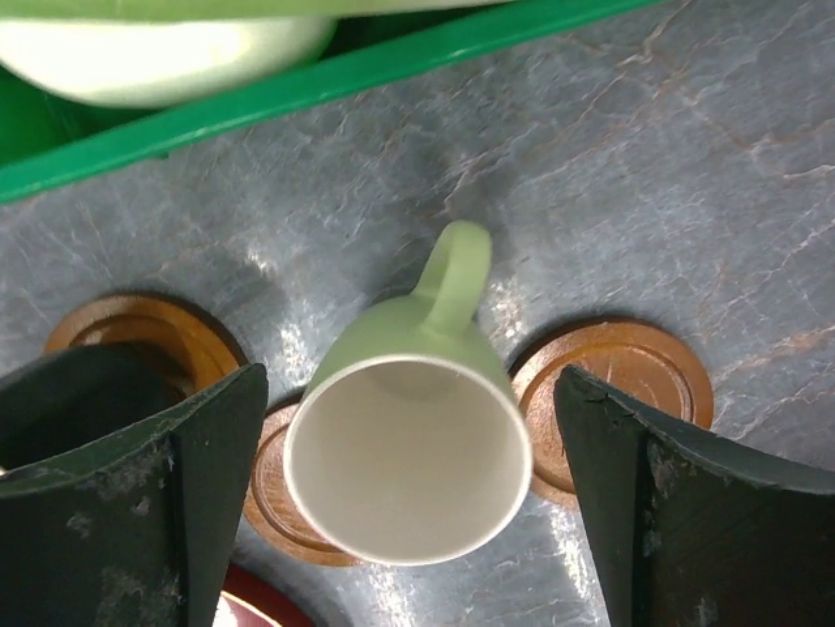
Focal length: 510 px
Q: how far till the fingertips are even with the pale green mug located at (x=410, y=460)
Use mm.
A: Around 10 millimetres
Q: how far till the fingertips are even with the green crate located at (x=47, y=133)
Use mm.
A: Around 120 millimetres
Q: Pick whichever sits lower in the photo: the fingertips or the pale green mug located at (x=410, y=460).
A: The pale green mug located at (x=410, y=460)
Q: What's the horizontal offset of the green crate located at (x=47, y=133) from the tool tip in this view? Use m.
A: Left by 0.155 metres
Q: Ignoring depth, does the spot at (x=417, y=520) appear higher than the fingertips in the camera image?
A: No
